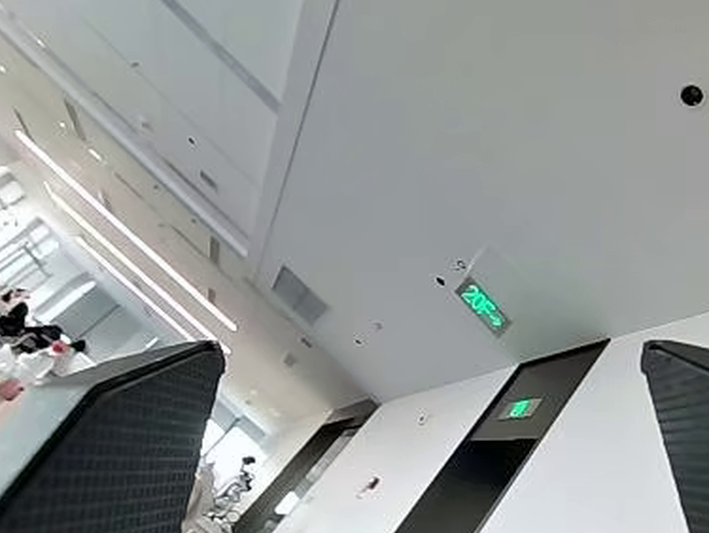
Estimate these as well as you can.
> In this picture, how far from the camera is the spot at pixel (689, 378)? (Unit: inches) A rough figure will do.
The depth is 3 inches.
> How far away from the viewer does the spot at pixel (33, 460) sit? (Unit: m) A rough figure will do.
Roughly 0.06 meters from the viewpoint.
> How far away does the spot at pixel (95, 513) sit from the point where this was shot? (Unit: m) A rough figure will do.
Somewhere near 0.07 meters.
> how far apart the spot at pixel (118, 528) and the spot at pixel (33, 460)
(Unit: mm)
About 16 millimeters.
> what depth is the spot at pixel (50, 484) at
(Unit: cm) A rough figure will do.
It's roughly 6 centimeters from the lens.
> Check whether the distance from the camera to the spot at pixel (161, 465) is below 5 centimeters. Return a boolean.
False
